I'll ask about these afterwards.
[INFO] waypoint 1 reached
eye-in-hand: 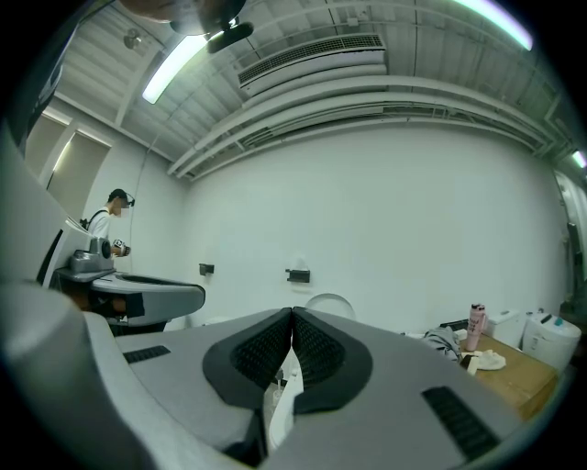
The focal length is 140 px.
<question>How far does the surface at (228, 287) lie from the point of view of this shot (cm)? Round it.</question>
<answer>It's 132 cm away.</answer>
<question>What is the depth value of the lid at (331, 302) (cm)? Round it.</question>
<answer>The lid at (331, 302) sits about 78 cm away.</answer>
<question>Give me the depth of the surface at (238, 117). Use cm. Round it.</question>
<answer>110 cm.</answer>
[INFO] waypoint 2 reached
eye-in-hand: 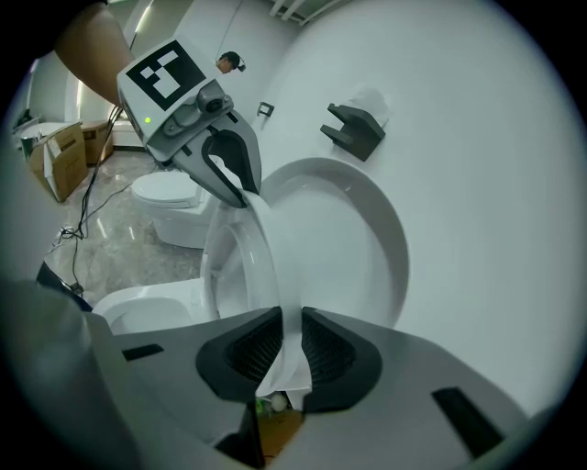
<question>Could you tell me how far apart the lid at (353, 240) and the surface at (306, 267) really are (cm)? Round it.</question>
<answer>It's about 8 cm.</answer>
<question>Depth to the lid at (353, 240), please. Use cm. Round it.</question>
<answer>About 17 cm.</answer>
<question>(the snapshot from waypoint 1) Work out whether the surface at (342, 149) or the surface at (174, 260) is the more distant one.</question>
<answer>The more distant is the surface at (174, 260).</answer>
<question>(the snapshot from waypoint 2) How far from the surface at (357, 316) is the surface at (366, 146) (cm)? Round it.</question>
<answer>I get 40 cm.</answer>
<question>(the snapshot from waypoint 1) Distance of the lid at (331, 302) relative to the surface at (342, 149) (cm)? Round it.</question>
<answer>Straight line: 136 cm.</answer>
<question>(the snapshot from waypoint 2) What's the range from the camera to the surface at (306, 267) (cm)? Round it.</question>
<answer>It's 21 cm away.</answer>
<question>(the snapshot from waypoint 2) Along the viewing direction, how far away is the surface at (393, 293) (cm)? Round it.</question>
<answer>It's about 12 cm away.</answer>
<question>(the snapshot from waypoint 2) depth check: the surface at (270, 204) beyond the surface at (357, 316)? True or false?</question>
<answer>True</answer>
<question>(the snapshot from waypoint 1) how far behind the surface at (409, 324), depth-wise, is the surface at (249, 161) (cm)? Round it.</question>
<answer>About 95 cm further away.</answer>
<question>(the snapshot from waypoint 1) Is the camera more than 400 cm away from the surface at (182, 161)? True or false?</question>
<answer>False</answer>
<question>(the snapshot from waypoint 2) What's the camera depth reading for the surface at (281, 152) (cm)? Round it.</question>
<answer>Around 74 cm.</answer>
